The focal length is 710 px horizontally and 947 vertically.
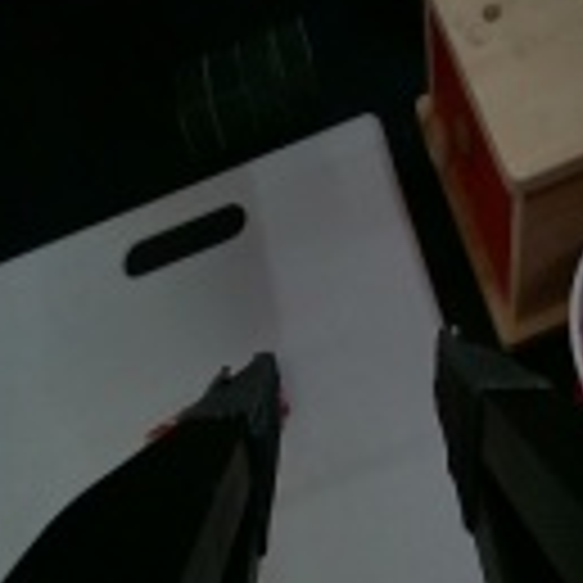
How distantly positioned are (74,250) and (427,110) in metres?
0.231

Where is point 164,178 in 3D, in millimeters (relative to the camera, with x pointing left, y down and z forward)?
(83, -56, 472)

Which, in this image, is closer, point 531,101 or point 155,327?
point 531,101

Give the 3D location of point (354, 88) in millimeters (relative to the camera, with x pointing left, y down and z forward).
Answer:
(-43, -102, 476)

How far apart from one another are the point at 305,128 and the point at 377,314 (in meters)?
0.124

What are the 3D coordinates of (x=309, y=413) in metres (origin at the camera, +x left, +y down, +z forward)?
(-0.010, 0.048, 0.371)

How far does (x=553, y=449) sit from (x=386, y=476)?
0.257 m

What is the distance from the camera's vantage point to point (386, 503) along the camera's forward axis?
340 millimetres

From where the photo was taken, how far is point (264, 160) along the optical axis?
462mm

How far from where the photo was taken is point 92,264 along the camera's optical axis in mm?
451

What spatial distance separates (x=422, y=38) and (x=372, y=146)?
0.266 ft

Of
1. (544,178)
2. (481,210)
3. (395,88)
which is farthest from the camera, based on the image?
(395,88)

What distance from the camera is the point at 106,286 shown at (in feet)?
1.443

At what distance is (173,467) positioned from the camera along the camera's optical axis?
9.8 centimetres

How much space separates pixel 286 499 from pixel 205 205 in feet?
0.536

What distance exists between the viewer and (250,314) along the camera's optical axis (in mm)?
408

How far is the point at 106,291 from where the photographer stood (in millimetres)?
438

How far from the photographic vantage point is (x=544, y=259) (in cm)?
31.8

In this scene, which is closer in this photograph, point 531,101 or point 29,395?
point 531,101

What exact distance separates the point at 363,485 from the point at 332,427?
30mm

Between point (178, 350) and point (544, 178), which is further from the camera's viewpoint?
point (178, 350)

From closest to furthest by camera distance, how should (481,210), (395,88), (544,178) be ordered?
1. (544,178)
2. (481,210)
3. (395,88)

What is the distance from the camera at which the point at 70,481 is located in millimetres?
382
